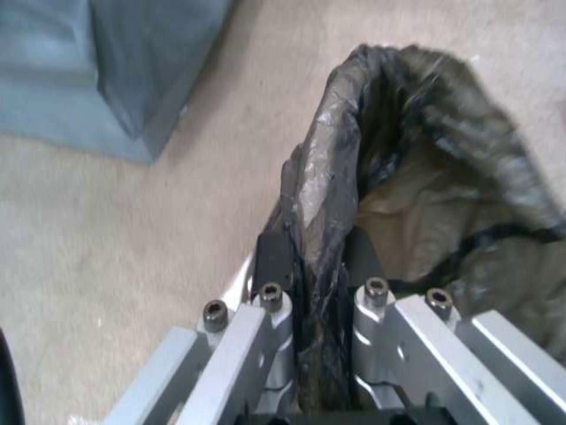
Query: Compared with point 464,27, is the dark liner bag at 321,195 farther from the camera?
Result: Nope.
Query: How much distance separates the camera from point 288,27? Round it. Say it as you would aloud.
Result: Seventy-four centimetres.
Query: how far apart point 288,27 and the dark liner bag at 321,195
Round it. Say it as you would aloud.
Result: Seventy-two centimetres.
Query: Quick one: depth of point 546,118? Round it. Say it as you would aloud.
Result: Fifty-four centimetres.
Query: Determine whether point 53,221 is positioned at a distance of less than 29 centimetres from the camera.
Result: Nope.
